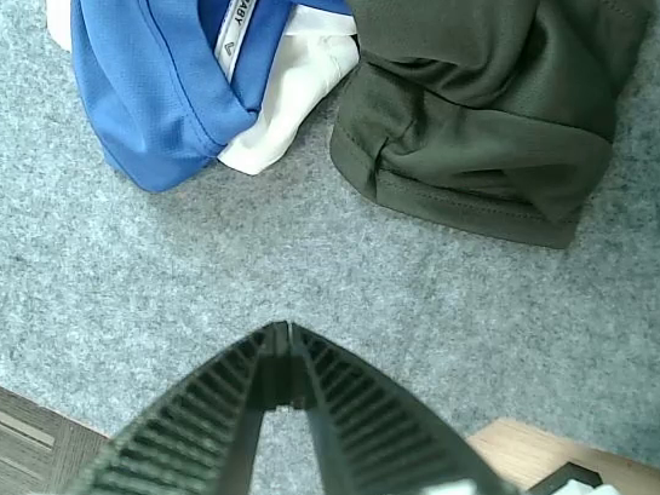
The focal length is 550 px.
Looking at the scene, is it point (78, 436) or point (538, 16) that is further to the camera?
point (78, 436)

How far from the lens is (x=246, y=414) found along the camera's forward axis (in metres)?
0.10

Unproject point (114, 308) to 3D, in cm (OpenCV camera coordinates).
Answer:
(-11.4, 3.2, 28.8)

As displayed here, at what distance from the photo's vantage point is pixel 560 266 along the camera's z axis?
0.23 metres

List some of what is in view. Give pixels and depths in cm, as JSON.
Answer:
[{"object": "blue shirt", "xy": [154, 61], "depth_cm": 22.0}, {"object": "dark olive shirt", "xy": [480, 73], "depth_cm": 20.9}, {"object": "white shirt", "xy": [287, 97], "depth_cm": 23.4}]

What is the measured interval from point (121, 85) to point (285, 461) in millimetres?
192

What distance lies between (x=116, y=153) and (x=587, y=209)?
20.5 cm

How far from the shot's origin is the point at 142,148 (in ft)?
0.75

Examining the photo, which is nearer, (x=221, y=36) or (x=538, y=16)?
(x=538, y=16)

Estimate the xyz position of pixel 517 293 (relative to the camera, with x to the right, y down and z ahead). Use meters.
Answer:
(0.081, 0.020, 0.240)

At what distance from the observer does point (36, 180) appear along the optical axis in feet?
0.96

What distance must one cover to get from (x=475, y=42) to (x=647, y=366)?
0.15 meters

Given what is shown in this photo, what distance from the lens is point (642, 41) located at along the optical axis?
22.1cm

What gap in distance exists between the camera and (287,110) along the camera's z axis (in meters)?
0.23

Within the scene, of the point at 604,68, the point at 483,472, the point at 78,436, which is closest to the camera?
the point at 483,472

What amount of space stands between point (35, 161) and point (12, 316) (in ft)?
0.29

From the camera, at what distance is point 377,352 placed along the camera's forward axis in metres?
0.26

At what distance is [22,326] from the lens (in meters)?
0.30
